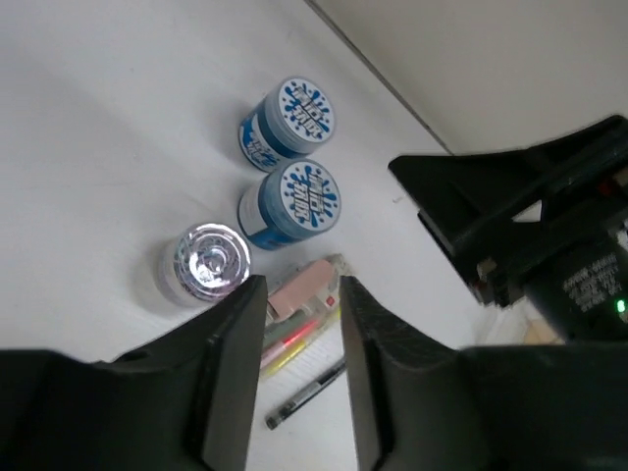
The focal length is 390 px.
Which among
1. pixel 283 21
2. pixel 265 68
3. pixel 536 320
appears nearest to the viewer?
pixel 265 68

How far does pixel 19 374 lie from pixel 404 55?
56.1 centimetres

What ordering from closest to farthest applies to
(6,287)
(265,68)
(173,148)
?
(6,287)
(173,148)
(265,68)

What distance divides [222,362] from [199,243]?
0.20 m

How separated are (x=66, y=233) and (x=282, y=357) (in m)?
0.19

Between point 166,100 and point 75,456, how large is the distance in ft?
1.11

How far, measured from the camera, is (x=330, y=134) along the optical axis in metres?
0.34

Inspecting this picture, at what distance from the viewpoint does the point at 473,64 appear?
48.4 centimetres

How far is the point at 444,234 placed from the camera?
202 mm

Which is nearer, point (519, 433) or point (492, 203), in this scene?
point (519, 433)

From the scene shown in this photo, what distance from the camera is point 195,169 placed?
0.33 meters

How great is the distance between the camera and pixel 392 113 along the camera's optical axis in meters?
0.51

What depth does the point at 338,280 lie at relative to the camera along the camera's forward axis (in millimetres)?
380

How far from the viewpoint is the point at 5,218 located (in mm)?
245

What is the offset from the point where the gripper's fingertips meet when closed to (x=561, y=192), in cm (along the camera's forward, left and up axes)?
(3.3, -12.4, 3.9)

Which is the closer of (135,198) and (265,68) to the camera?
(135,198)

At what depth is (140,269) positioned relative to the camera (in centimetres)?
28.7

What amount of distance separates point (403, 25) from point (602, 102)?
0.26 m

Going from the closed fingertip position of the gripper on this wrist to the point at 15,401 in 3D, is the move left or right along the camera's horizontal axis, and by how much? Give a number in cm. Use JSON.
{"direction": "left", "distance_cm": 2.0}

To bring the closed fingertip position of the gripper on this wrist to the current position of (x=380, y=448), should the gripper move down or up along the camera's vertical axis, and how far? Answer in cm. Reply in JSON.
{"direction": "down", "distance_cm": 2.2}

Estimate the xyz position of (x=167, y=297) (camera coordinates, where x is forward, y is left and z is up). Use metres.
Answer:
(0.292, 0.114, -0.043)

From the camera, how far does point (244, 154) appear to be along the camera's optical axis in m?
0.36

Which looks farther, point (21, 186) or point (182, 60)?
point (182, 60)

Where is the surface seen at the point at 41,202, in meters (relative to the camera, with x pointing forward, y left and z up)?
(0.258, 0.187, 0.026)

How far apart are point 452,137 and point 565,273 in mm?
440

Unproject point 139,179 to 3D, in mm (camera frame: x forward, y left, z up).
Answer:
(300, 139, 49)

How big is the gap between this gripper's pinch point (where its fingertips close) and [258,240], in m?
0.19
